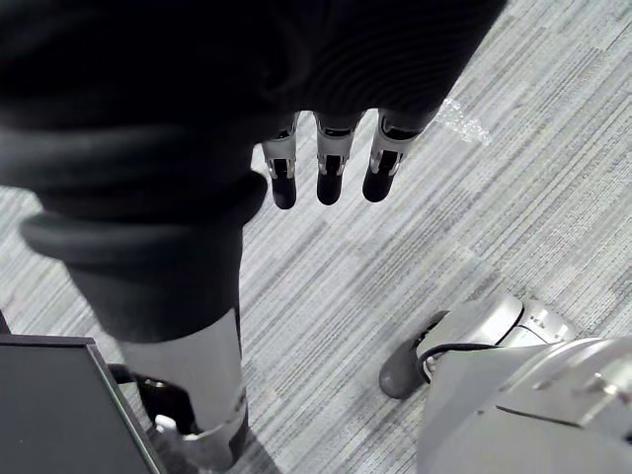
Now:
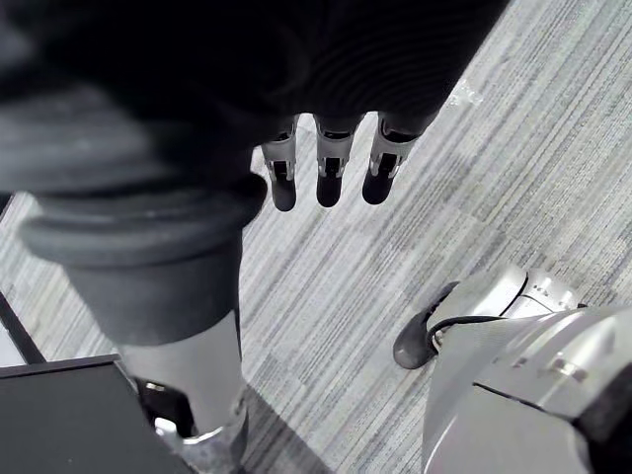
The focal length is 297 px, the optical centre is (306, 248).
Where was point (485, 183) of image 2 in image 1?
[485, 219]
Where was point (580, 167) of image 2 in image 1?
[578, 216]
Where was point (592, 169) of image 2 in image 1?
[590, 220]
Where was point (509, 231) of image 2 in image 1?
[503, 269]
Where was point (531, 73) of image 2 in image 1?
[541, 122]
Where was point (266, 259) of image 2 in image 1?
[260, 264]
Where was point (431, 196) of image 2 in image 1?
[431, 224]
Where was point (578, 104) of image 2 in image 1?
[582, 157]
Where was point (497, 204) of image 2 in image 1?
[495, 242]
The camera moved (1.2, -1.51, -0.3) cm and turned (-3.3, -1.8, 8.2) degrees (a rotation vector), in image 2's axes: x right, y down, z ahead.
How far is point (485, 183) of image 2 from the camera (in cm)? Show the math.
Same point in image 1: (485, 219)
Lens distortion: small
With the camera's turn undone = (485, 219) rotated by (3.3, 1.8, -8.2) degrees = (492, 174)
Shift in y = 174 - 183 = -9 px, too small to triangulate
Depth by eye ≈ 53.2 cm
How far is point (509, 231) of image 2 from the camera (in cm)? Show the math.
Same point in image 1: (503, 269)
Lens distortion: small
With the camera's turn undone = (503, 269) rotated by (3.3, 1.8, -8.2) degrees = (517, 223)
Shift in x = 517 - 509 = 8 px, too small to triangulate
Depth by eye ≈ 51.3 cm
